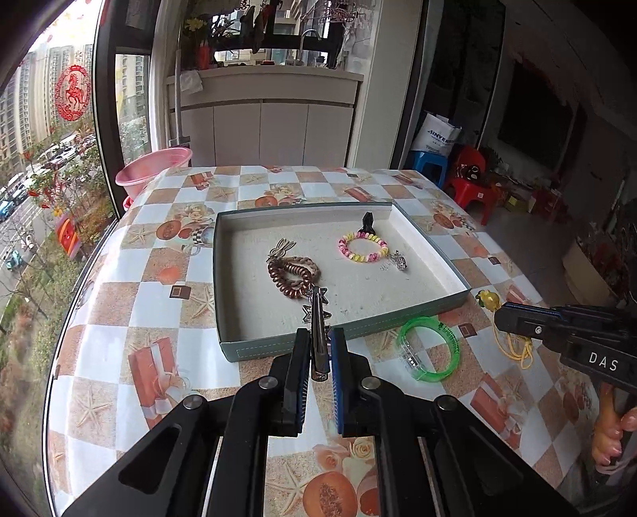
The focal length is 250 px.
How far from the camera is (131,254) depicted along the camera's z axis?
0.886ft

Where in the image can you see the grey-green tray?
(426, 233)

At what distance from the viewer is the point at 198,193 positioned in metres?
0.42

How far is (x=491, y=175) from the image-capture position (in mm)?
2039

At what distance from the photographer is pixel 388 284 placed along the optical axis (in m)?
0.30

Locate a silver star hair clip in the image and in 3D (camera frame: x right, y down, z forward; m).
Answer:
(317,310), at (-0.002, 0.022, 0.139)

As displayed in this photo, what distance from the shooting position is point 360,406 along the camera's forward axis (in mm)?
72

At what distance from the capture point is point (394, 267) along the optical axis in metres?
0.32

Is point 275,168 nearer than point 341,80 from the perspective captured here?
Yes

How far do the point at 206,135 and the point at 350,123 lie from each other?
916 millimetres

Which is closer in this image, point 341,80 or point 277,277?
point 277,277

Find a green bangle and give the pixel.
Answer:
(430, 352)

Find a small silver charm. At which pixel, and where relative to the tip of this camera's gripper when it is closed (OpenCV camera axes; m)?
(398,261), offset (0.106, -0.050, 0.194)

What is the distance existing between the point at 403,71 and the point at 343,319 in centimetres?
153.4

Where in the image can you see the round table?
(131,302)

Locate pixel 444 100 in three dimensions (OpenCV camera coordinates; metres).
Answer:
(1.003, -1.400, 1.458)

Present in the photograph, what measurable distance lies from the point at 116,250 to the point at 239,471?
372 mm

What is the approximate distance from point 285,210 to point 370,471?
0.34 m

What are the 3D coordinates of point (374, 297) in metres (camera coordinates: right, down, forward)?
(0.062, 0.030, 0.282)

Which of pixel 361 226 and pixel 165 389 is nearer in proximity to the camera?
pixel 165 389

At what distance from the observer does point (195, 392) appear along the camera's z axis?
17.7cm

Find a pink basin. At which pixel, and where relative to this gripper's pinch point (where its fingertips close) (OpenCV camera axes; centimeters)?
(153,165), offset (-84.1, -57.0, 80.9)

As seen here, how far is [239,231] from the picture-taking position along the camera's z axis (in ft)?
1.13
